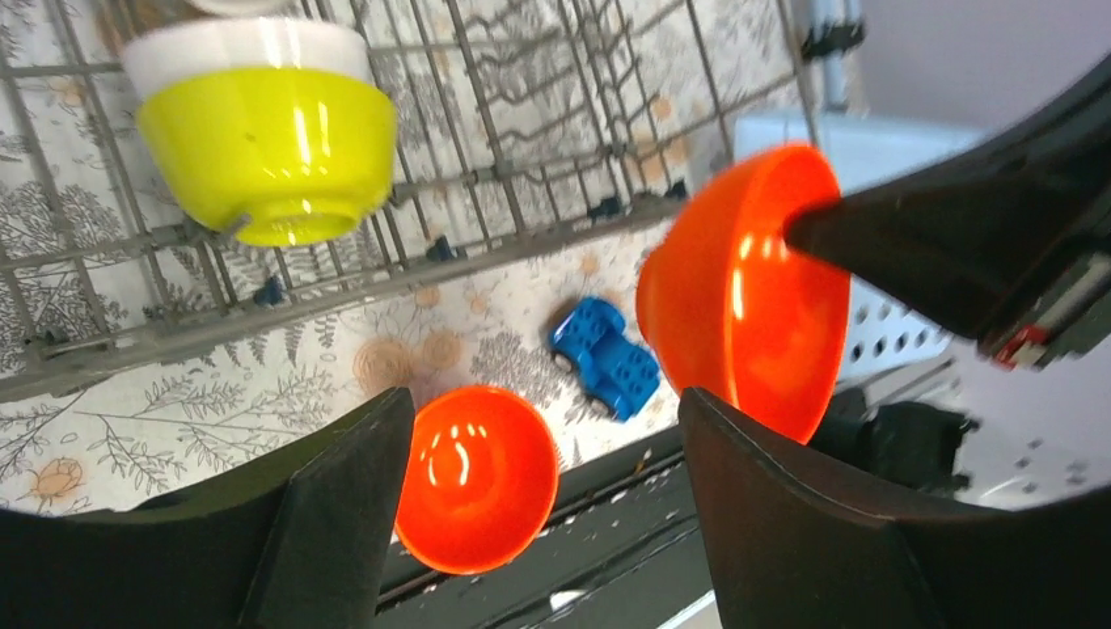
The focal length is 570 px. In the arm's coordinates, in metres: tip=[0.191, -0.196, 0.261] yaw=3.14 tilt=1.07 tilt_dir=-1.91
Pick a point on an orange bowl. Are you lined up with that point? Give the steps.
Orange bowl: at (480, 488)
Spot straight below the gripper: (352, 384)
Gap right in the picture ≈ 0.077 m
Gap up in the picture ≈ -0.068 m
Picture right, in the arm's axes = (cos(yaw), sin(yaw)) = (cos(3.14), sin(3.14)) = (-1.000, 0.002)
Picture up, in the arm's axes = (-sin(yaw), cos(yaw)) = (-0.002, -1.000)
Move = gap right * picture right + gap up * picture up = 0.077 * (-1.000, 0.002) + (-0.068) * (-0.002, -1.000) = (-0.077, 0.068) m
New position = tip + move = (0.191, -0.196) + (-0.077, 0.068) = (0.114, -0.128) m
Length of the move = sqrt((-0.077)^2 + 0.068^2) = 0.103 m
Lined up (within 0.02 m)? 0.103 >= 0.02, so no
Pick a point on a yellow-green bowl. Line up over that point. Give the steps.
Yellow-green bowl: at (271, 138)
Spot straight below the gripper: (352, 384)
Gap right in the picture ≈ -0.063 m
Gap up in the picture ≈ 0.100 m
Picture right, in the arm's axes = (cos(yaw), sin(yaw)) = (cos(3.14), sin(3.14)) = (-1.000, 0.002)
Picture up, in the arm's axes = (-sin(yaw), cos(yaw)) = (-0.002, -1.000)
Move = gap right * picture right + gap up * picture up = -0.063 * (-1.000, 0.002) + 0.100 * (-0.002, -1.000) = (0.063, -0.100) m
New position = tip + move = (0.191, -0.196) + (0.063, -0.100) = (0.254, -0.296) m
Length of the move = sqrt(0.063^2 + (-0.100)^2) = 0.118 m
Lined up before moving (within 0.02 m)? 0.118 >= 0.02, so no
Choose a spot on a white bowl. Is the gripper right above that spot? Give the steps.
White bowl: at (182, 51)
Spot straight below the gripper: (352, 384)
Gap right in the picture ≈ -0.096 m
Gap up in the picture ≈ 0.137 m
Picture right, in the arm's axes = (cos(yaw), sin(yaw)) = (cos(3.14), sin(3.14)) = (-1.000, 0.002)
Picture up, in the arm's axes = (-sin(yaw), cos(yaw)) = (-0.002, -1.000)
Move = gap right * picture right + gap up * picture up = -0.096 * (-1.000, 0.002) + 0.137 * (-0.002, -1.000) = (0.096, -0.137) m
New position = tip + move = (0.191, -0.196) + (0.096, -0.137) = (0.287, -0.333) m
Length of the move = sqrt(0.096^2 + (-0.137)^2) = 0.167 m
Lined up (within 0.02 m)? 0.167 >= 0.02, so no
